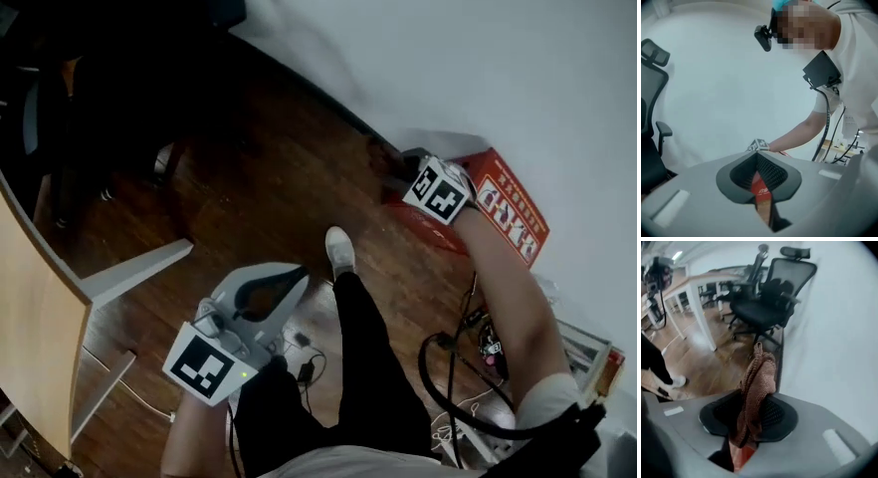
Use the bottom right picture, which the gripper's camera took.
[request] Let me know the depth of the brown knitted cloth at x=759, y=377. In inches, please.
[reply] 3.7 inches.
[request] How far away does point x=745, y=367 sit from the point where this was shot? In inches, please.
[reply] 26.6 inches.
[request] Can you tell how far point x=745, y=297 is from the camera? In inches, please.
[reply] 23.4 inches.
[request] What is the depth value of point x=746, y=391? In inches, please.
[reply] 3.7 inches.
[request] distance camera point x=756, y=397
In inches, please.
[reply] 3.3 inches.
